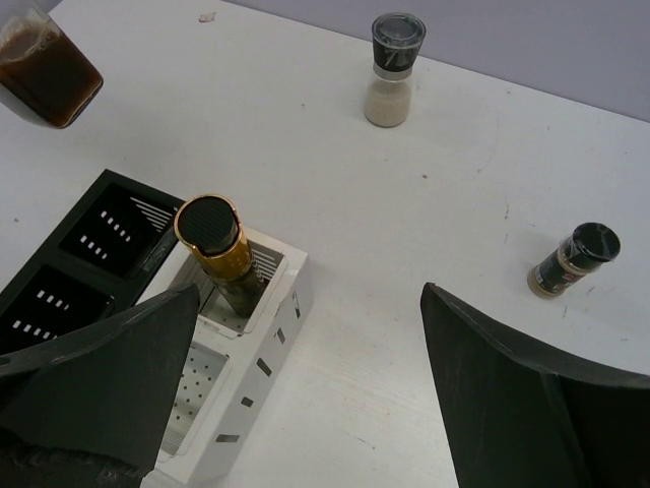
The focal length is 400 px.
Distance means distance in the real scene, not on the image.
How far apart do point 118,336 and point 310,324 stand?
35.2 cm

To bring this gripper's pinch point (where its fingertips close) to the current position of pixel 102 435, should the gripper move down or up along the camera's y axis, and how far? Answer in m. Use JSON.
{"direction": "down", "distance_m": 0.025}

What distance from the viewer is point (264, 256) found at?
35.5cm

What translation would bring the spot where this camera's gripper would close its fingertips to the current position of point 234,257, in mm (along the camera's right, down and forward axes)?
(-61, -11, 143)

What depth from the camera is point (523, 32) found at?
0.533 meters

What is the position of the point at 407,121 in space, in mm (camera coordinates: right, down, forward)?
(117, -183, 564)

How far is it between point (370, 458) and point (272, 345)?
0.153 meters

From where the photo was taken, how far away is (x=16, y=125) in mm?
578

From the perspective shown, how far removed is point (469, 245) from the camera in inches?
18.79

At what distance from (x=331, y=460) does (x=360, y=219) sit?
0.270m

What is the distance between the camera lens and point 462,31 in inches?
22.25

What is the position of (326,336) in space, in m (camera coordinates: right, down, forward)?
(0.001, 0.094, 0.434)

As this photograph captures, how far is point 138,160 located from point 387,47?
35.8 cm

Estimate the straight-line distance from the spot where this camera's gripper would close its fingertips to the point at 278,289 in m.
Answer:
0.176

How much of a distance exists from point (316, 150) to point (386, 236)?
0.159 metres

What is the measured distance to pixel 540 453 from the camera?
0.069 metres

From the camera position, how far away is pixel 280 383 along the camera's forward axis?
0.413 metres

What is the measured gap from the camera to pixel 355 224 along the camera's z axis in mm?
493

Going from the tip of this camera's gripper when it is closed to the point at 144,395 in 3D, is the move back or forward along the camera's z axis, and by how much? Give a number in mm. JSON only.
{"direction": "back", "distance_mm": 42}

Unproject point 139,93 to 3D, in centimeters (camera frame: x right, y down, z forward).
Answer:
(-28.3, -23.9, 60.1)

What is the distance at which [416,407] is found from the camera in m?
0.400

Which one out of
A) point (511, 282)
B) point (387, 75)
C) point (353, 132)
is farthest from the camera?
point (353, 132)

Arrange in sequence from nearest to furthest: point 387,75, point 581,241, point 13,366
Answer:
point 13,366 → point 581,241 → point 387,75

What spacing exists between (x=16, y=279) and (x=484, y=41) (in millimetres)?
630

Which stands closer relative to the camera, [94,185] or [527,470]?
[527,470]

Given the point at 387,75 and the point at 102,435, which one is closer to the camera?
the point at 102,435
